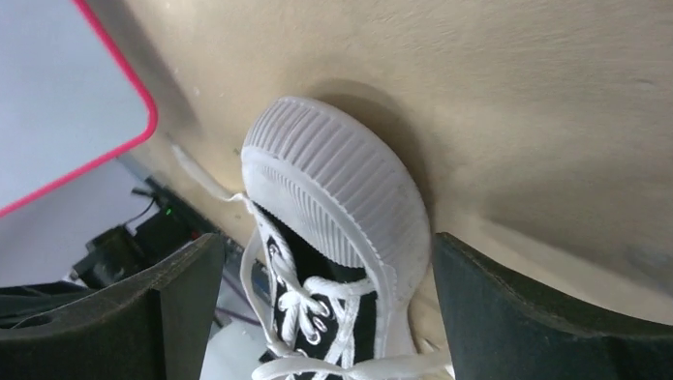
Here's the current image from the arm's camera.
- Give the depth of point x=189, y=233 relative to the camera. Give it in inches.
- 23.1 inches.
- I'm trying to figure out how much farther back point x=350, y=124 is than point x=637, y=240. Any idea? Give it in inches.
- 1.6 inches.
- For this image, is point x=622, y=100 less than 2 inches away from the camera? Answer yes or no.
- No.
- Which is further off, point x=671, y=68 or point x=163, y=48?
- Point x=163, y=48.
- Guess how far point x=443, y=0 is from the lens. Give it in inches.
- 4.3 inches.
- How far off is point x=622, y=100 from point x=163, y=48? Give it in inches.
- 10.5 inches.
